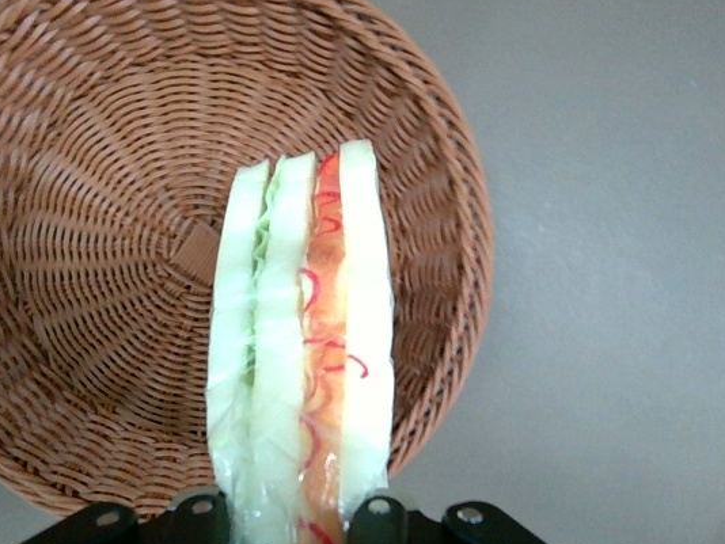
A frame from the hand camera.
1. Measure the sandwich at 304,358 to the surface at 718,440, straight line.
0.316 metres.
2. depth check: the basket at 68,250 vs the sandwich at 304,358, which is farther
The basket.
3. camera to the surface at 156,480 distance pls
0.273 metres.
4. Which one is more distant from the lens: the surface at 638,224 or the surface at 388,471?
The surface at 638,224.
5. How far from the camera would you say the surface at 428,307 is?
0.276 metres.
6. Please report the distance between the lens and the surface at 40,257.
0.285 metres.
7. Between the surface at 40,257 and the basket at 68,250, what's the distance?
0.018 metres.
